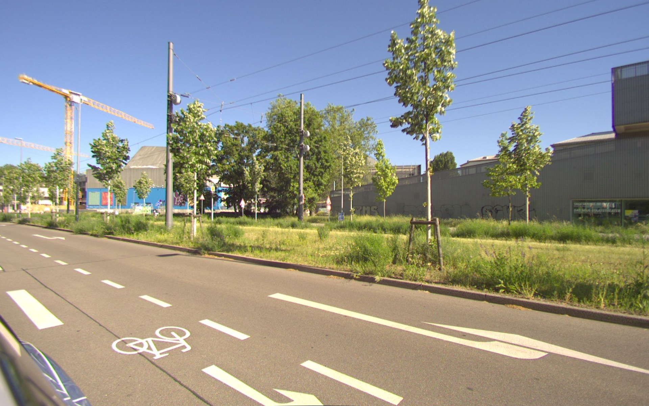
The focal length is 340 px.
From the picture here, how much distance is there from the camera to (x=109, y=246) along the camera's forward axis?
13236mm

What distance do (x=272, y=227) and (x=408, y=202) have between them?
2326cm

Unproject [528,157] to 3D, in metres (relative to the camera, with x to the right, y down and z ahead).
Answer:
(9.57, -1.99, 15.41)

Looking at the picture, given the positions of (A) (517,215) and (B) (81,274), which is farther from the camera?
(A) (517,215)

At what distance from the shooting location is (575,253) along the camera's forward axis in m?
9.17

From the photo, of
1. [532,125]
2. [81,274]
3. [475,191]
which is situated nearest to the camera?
[81,274]

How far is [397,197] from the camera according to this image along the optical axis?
4279cm

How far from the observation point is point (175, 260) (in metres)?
9.43

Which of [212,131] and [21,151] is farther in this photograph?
[21,151]

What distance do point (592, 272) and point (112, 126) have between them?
2310 centimetres

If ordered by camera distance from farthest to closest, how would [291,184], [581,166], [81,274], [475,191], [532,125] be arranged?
1. [291,184]
2. [475,191]
3. [581,166]
4. [532,125]
5. [81,274]

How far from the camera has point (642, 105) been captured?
88.9 ft

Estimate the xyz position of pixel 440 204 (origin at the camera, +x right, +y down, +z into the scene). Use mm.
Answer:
(13859, 253, 38709)

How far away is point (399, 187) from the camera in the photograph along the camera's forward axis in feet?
139

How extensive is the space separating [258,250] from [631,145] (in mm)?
32990

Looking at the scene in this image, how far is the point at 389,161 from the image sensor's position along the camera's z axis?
36.8m

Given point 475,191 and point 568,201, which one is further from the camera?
point 475,191

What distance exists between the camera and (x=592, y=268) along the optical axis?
23.0 ft

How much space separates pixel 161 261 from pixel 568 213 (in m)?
34.0

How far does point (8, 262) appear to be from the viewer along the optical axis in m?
9.64

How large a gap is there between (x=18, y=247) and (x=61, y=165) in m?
18.3

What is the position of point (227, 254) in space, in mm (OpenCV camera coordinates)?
(-2679, 1488, 9885)

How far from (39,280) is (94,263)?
82.0 inches
